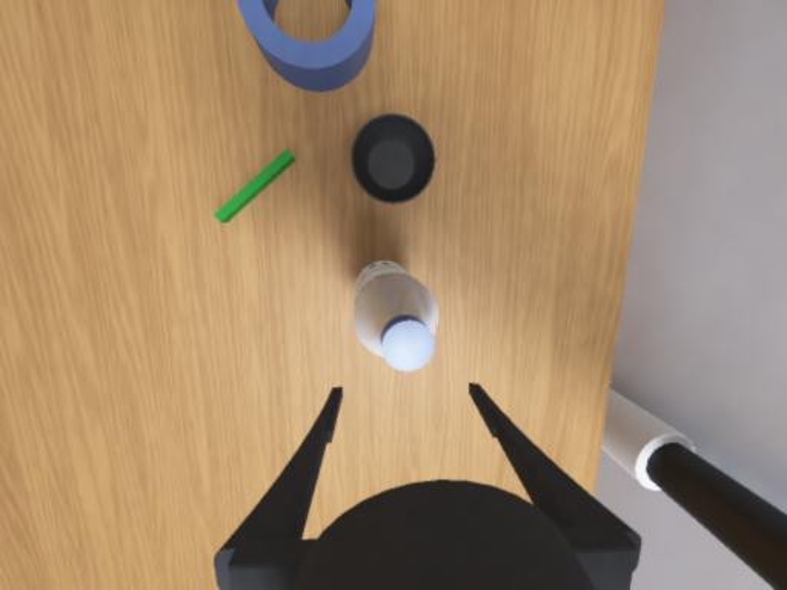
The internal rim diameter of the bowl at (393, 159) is 8.0 cm.
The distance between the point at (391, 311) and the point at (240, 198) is 21.9 cm.
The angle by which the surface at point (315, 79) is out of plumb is 0°.
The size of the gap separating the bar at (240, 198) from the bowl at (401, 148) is 5.8 cm.
